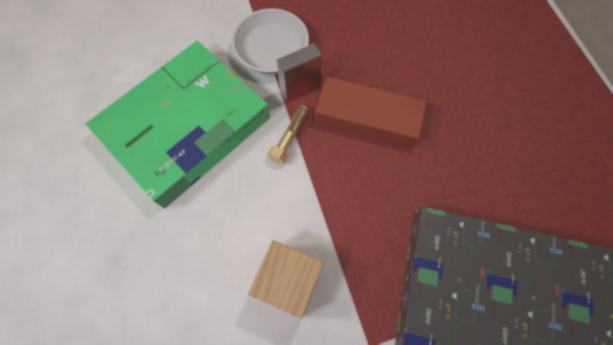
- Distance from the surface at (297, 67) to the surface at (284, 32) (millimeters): 105
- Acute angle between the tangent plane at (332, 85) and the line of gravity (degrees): 90
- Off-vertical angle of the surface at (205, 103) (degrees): 90
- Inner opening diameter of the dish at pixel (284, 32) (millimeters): 84
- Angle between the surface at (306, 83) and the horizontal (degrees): 90
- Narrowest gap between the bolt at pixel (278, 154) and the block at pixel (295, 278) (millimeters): 86
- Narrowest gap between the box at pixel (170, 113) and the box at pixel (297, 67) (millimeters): 26
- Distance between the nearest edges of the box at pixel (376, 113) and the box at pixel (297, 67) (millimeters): 5
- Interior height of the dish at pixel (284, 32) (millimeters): 15
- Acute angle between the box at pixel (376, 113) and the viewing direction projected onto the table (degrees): 73
